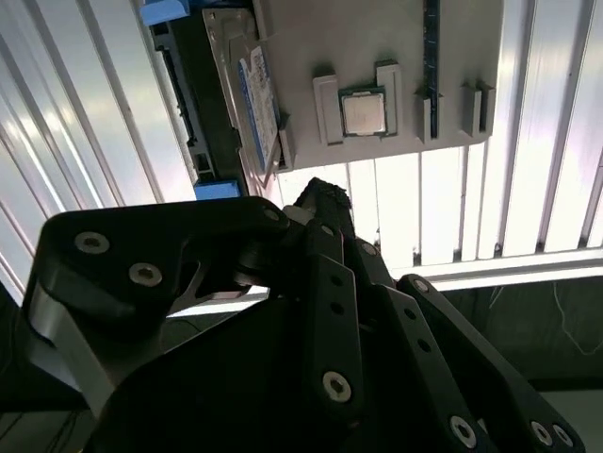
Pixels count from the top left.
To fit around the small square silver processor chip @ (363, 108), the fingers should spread 1.2 in.
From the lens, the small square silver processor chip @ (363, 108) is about 11.3 in away.
